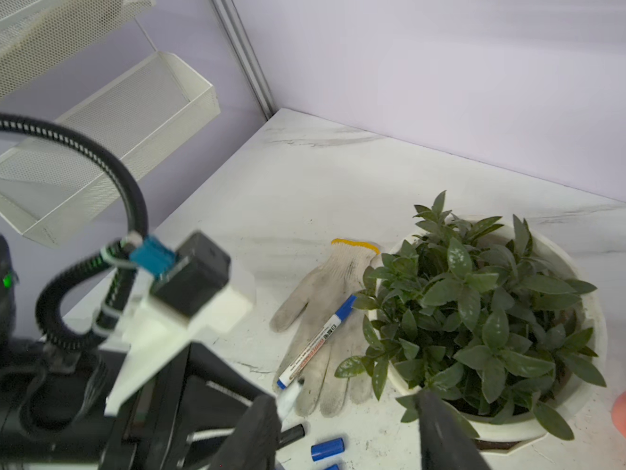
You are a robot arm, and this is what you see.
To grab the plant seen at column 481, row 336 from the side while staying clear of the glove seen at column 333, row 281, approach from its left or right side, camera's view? right
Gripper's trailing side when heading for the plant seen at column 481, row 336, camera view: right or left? left
